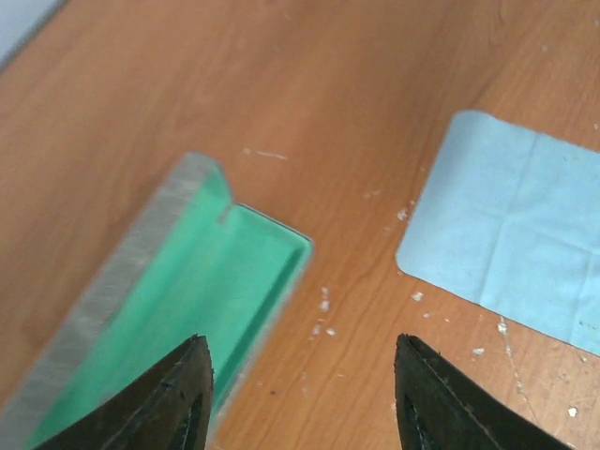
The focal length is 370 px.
- Compare the depth of pixel (373, 80) and pixel (191, 194); which is closer to the camera? Answer in a sentence.
- From the camera's viewpoint, the closer of pixel (373, 80) and pixel (191, 194) is pixel (191, 194).
- What's the spatial distance between pixel (49, 304) and pixel (547, 356)? I need it in meters. Answer in a sentence.
- Measured point to point, pixel (49, 304) and pixel (547, 356) are 0.325 m apart.
- Pixel (268, 37) to pixel (373, 80), how far? I need it in meters. Answer in a sentence.
- From pixel (268, 37) to pixel (373, 80) it is 0.101 m.
- I want the depth gap: how far behind pixel (547, 356) is pixel (76, 239)? I need it in meters. Answer in a sentence.
- Pixel (76, 239) is more remote from the camera than pixel (547, 356) by 0.057 m.
- Of the two, pixel (268, 37) and pixel (49, 304), which is closest to the camera? Answer in a sentence.
- Of the two, pixel (268, 37) and pixel (49, 304), the one nearest the camera is pixel (49, 304).
